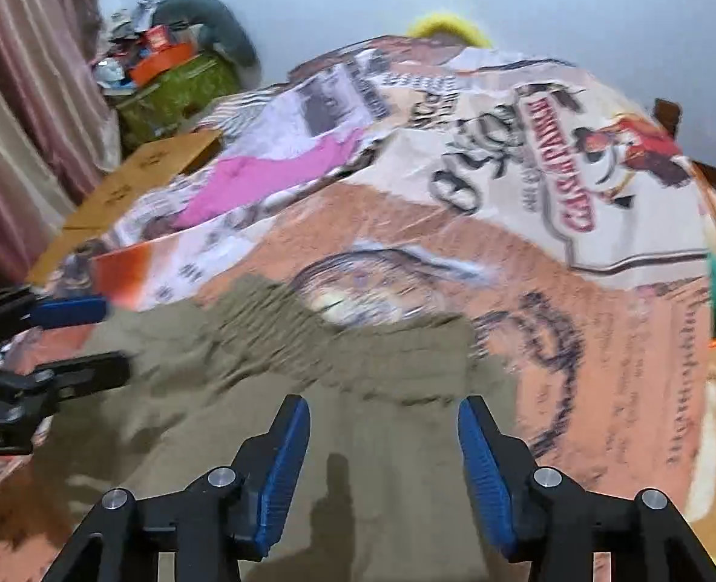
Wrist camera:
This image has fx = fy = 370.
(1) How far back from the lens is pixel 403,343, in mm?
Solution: 208 millimetres.
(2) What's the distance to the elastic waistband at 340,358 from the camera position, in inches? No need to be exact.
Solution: 8 inches.
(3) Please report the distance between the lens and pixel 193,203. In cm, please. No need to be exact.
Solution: 51 centimetres.
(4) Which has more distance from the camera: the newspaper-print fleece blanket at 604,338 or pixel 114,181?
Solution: Pixel 114,181.
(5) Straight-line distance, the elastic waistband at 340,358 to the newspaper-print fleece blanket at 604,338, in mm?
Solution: 193 millimetres.
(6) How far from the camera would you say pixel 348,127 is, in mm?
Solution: 577 millimetres.
